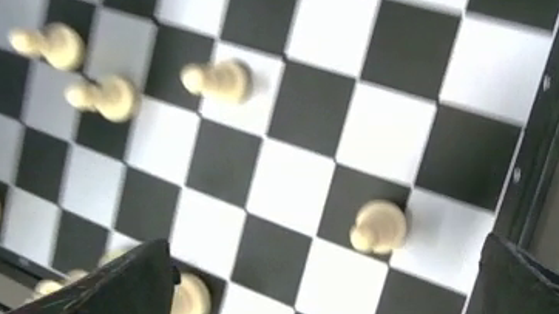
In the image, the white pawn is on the left.
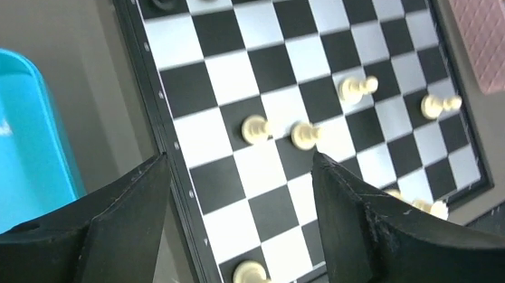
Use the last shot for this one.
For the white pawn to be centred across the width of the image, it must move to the left.
